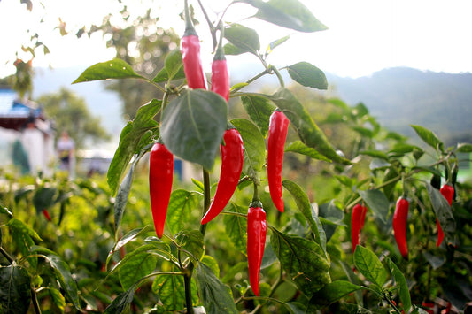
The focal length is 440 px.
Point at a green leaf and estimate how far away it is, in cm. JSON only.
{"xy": [132, 141], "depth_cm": 42.3}
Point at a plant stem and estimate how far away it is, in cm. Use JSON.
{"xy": [205, 197], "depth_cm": 46.0}
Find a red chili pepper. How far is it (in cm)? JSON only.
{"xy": [276, 156], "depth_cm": 42.2}
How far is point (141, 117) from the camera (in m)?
0.442
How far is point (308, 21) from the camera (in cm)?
39.5
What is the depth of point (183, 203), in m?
0.548
